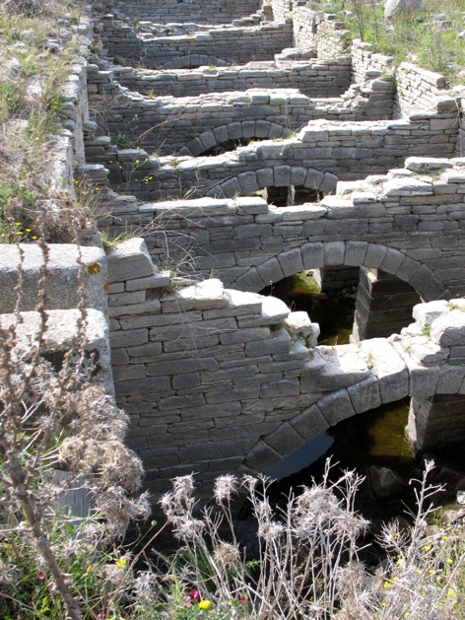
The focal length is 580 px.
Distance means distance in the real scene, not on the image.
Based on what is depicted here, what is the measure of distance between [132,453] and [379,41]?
11.2 m

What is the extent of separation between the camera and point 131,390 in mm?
4988

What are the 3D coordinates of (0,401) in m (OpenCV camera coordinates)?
(-0.91, 0.36, 2.27)

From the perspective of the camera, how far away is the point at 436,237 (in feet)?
24.5

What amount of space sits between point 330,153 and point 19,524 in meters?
7.72

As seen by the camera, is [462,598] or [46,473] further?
[462,598]

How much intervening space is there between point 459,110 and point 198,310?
656 centimetres

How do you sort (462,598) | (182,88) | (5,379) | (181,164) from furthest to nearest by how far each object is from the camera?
(182,88)
(181,164)
(462,598)
(5,379)

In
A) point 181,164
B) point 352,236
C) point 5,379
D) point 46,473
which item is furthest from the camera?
point 181,164

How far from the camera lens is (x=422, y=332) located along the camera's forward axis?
5266mm

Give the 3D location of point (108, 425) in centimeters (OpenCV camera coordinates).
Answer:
(-50, 47, 235)

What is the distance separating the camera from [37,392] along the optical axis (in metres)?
2.23

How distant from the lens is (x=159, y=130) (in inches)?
413

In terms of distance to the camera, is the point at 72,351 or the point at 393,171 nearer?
the point at 72,351

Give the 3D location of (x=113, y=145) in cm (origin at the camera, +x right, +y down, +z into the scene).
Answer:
(-181, -251, 883)

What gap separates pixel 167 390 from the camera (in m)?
5.04

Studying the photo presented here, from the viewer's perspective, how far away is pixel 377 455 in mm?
7012

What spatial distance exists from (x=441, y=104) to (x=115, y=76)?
6.29m

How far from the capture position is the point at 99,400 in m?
2.34

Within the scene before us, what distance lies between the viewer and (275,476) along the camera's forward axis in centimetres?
686

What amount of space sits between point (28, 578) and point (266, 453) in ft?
11.1

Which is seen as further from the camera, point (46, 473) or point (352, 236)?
point (352, 236)

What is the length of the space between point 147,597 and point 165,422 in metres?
2.85
